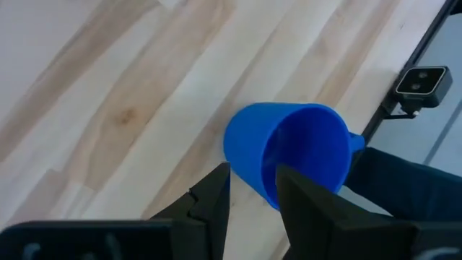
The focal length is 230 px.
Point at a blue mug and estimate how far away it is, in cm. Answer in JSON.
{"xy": [294, 134], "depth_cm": 24.5}
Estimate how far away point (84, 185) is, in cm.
20.6
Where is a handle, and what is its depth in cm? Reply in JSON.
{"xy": [356, 139], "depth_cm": 21.7}
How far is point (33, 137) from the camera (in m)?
0.18
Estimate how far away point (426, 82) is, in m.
0.29
